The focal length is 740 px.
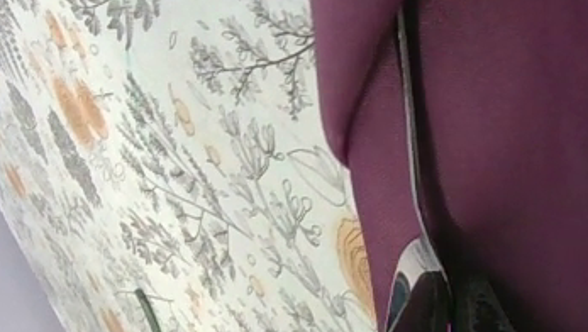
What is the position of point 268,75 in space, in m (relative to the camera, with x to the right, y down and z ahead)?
(-0.005, -0.024, 0.201)

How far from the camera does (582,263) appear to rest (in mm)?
112

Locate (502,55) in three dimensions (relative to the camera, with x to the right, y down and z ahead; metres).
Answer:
(0.033, -0.017, 0.112)

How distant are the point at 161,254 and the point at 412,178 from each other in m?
0.27

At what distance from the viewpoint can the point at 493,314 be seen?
108 millimetres

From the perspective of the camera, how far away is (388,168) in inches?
5.78

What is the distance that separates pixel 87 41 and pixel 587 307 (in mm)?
264

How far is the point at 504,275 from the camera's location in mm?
129

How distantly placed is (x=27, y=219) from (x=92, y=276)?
8.09 inches

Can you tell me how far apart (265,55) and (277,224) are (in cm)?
6.3

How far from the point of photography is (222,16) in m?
0.21

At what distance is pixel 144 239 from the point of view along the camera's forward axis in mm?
401

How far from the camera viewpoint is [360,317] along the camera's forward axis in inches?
8.50

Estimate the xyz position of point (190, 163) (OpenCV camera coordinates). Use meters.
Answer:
(-0.036, -0.001, 0.285)

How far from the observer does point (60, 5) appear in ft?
1.11

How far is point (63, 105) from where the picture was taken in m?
0.42

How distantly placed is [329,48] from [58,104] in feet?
1.05

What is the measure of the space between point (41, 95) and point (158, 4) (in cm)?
23.2
